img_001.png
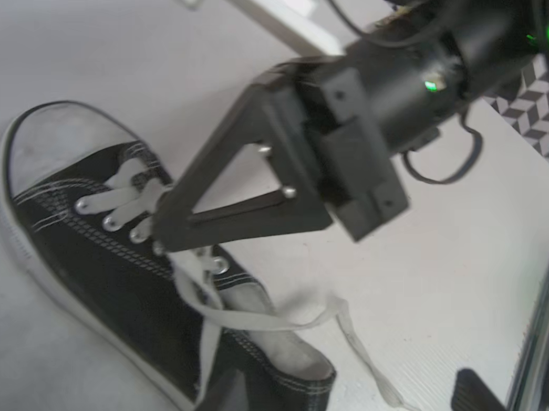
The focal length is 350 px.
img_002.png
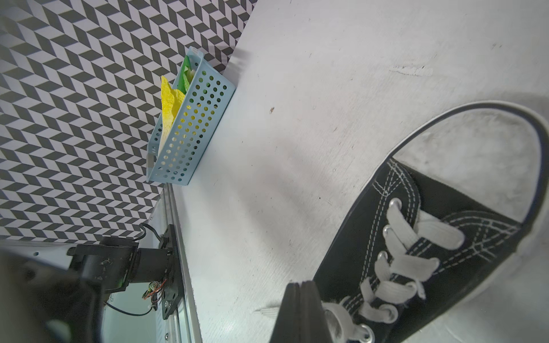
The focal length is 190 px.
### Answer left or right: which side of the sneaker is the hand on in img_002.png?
Left

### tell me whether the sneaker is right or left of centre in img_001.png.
Left

